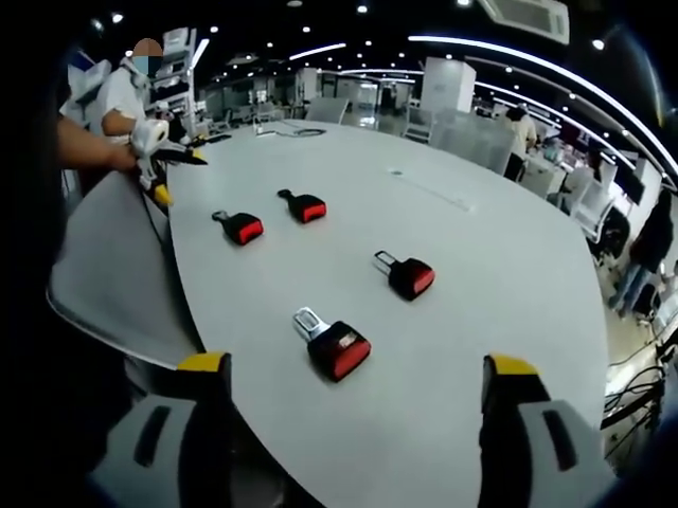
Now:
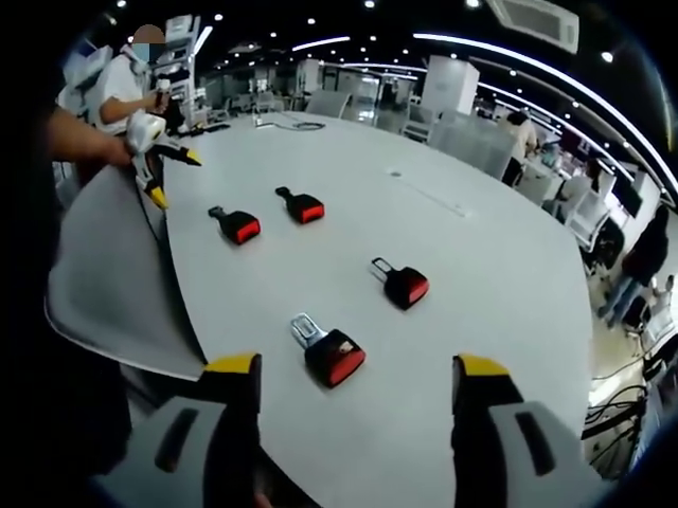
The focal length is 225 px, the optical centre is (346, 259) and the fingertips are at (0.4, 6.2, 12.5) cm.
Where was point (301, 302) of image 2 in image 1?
[303, 297]
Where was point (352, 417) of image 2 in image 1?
[358, 412]
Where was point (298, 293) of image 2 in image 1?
[300, 289]
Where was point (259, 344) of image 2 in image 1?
[260, 338]
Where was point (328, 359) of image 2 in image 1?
[331, 352]
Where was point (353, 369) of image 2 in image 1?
[358, 362]
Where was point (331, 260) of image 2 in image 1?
[333, 256]
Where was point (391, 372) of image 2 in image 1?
[398, 363]
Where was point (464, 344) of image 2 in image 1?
[473, 334]
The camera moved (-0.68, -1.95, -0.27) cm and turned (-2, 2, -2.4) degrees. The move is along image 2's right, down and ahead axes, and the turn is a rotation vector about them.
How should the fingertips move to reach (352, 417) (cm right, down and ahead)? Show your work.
Same point in image 1: (358, 412)
Lens distortion: too large to triangulate
Depth: about 18.0 cm
Right of the camera: about 0.5 cm
Down from the camera: about 15.5 cm
Offset = (right, down, depth) - fingertips = (0.5, 15.5, 18.0) - (0.4, 6.2, 12.5) = (0.1, 9.3, 5.5) cm
Between the fingers? no
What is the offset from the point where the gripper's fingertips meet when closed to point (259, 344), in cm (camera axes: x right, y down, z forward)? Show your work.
Same point in image 1: (260, 338)
Lens distortion: too large to triangulate
Depth: about 22.6 cm
Right of the camera: about -9.8 cm
Down from the camera: about 9.6 cm
Offset = (right, down, depth) - fingertips = (-9.8, 9.6, 22.6) - (0.4, 6.2, 12.5) = (-10.2, 3.4, 10.1) cm
Between the fingers? no
